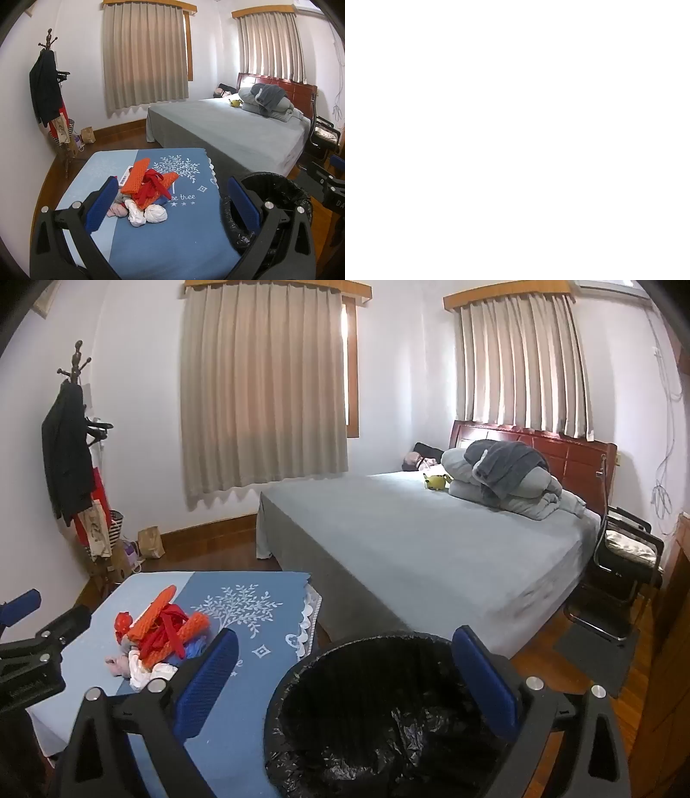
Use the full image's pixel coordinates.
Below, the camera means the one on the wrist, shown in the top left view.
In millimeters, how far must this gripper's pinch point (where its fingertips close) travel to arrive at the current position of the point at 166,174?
274

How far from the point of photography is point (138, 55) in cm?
183.5

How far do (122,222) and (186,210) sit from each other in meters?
0.188

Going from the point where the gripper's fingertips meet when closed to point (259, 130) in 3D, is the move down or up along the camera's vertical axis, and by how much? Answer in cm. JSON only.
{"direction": "up", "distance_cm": 12.5}

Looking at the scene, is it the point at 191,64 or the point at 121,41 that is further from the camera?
the point at 191,64

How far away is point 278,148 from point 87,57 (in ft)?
8.565

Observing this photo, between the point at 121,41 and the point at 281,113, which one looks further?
the point at 121,41

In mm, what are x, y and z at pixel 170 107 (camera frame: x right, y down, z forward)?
(-39, -447, 1683)

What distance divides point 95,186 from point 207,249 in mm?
441

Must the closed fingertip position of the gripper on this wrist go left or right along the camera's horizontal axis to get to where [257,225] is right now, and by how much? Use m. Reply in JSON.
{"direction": "right", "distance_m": 0.051}

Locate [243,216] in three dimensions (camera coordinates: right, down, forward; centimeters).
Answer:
(5.0, 5.4, 7.4)

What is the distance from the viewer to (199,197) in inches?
15.26

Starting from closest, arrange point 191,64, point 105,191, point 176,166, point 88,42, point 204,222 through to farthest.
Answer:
point 105,191
point 204,222
point 176,166
point 88,42
point 191,64

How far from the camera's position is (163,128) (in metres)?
1.499

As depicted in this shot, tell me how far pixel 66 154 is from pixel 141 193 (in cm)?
154.0

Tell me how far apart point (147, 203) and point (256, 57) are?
9.720 ft

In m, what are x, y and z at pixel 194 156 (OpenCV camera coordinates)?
(0.094, 0.067, 0.598)

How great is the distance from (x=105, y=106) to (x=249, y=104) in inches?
87.04

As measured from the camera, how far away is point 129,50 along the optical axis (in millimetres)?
1720

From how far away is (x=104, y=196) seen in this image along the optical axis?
82mm

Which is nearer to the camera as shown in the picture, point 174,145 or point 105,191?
point 105,191

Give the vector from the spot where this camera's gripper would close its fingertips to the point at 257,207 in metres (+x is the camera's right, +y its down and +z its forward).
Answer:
(0.053, 0.007, -0.067)

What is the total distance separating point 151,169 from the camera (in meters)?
0.395

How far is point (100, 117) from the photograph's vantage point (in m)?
2.003

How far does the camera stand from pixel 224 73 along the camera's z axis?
2.837 metres

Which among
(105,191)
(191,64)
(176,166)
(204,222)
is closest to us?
(105,191)

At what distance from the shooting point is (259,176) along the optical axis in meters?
0.412
